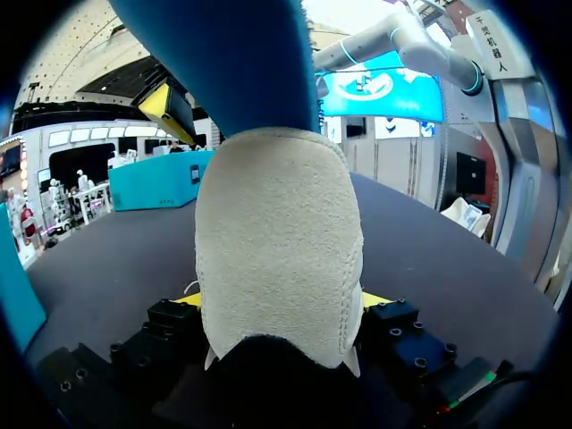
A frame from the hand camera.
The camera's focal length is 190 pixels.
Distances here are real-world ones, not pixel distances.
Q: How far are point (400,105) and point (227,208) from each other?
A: 1561 millimetres
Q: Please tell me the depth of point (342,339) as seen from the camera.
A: 51 millimetres
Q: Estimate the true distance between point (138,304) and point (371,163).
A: 5136 millimetres
